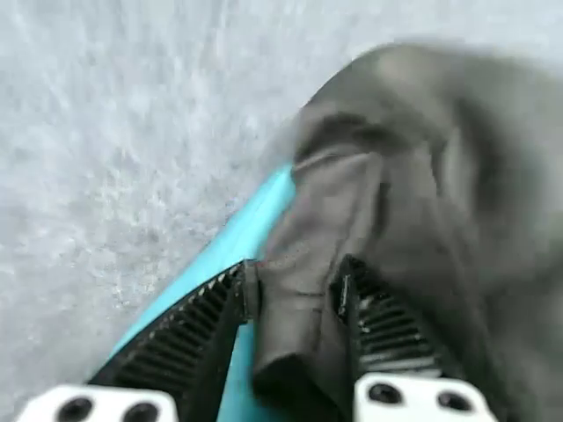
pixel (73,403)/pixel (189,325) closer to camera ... Pixel (73,403)
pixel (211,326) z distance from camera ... 100 millimetres
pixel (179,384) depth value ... 82 millimetres
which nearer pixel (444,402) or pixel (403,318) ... Pixel (444,402)
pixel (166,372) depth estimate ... 85 millimetres
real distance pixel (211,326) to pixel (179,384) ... 19 millimetres
